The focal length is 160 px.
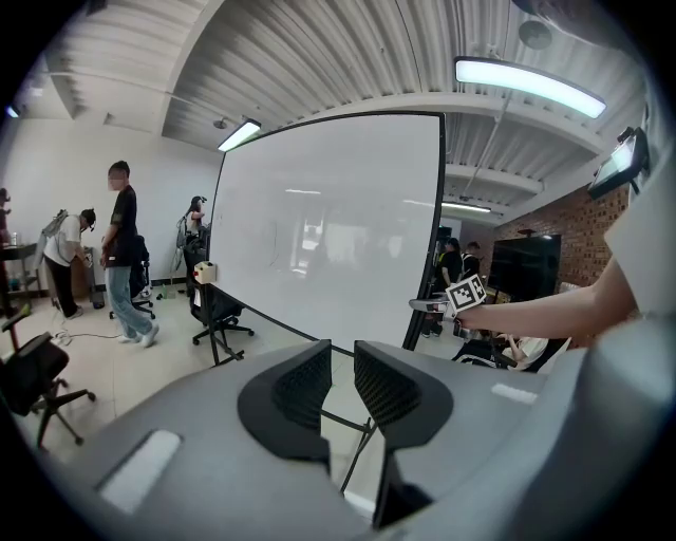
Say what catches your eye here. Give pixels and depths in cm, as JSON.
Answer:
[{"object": "whiteboard", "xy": [326, 221], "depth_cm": 53.4}]

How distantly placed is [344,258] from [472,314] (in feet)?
1.326

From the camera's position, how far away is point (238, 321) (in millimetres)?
1735

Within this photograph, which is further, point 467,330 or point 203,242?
point 203,242

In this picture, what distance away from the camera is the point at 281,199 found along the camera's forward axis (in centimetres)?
60.2

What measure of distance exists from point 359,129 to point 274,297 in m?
0.743

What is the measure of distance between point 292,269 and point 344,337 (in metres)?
0.323

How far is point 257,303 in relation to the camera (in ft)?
2.312

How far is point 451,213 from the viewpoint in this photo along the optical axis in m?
3.554

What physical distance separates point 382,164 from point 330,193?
19.9 centimetres

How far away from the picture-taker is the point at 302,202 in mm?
565

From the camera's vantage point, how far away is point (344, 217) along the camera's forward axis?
50.8cm

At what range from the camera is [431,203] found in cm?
40.3

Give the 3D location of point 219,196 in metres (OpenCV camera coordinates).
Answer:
(-0.744, -0.422, 0.797)

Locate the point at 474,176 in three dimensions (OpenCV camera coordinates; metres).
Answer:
(2.219, -1.447, 1.961)

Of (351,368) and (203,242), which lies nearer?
(203,242)

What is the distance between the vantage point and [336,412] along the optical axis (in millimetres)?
924

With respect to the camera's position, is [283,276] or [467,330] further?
[283,276]
